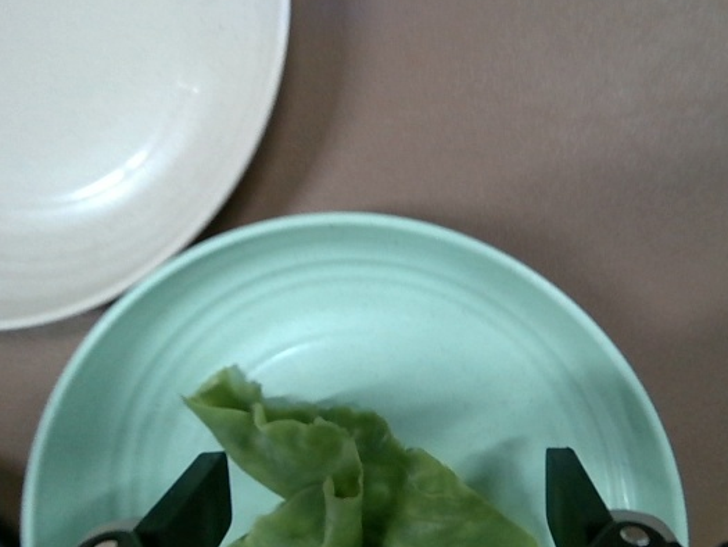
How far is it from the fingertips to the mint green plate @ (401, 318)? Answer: 4.2 cm.
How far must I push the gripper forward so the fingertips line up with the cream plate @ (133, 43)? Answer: 2.3 cm.
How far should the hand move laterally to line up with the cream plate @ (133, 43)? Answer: 8.3 cm left.
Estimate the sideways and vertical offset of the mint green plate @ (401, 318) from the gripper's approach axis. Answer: 0.4 cm right, 4.2 cm up.
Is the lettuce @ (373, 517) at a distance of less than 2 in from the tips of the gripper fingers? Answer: Yes.
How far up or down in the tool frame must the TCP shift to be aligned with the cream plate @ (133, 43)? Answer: 12.8 cm up.
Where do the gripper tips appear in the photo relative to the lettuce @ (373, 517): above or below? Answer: Above.
